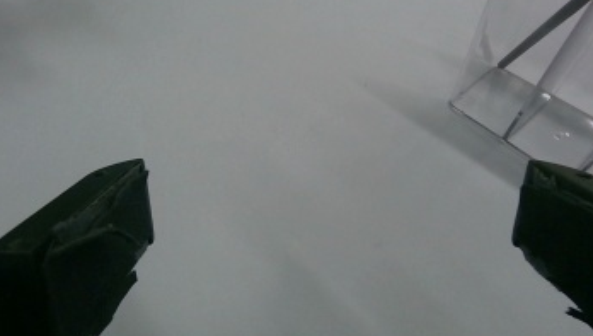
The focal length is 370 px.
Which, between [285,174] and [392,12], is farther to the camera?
[392,12]

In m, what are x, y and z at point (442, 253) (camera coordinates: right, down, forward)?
(0.076, 0.044, 0.194)

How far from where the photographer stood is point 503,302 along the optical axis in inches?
7.06

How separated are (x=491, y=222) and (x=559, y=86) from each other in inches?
4.47

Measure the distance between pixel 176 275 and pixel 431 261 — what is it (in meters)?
0.13

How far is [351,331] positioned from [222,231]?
8.5cm

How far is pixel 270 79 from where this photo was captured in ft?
0.89

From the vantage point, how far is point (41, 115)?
0.27 metres

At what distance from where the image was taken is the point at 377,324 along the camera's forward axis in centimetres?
17.7

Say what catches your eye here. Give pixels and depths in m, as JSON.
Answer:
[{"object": "thin pen", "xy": [561, 11], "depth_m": 0.158}]

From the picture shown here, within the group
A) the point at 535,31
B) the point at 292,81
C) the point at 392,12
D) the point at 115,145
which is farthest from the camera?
the point at 392,12

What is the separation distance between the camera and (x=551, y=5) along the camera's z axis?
160 mm

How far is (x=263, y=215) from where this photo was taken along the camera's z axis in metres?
0.21

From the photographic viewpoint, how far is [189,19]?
318mm

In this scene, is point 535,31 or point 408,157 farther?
point 408,157

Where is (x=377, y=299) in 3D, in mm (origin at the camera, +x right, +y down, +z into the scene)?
(40, 64, 184)

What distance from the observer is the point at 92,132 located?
253mm

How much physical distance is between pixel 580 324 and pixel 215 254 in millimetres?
178
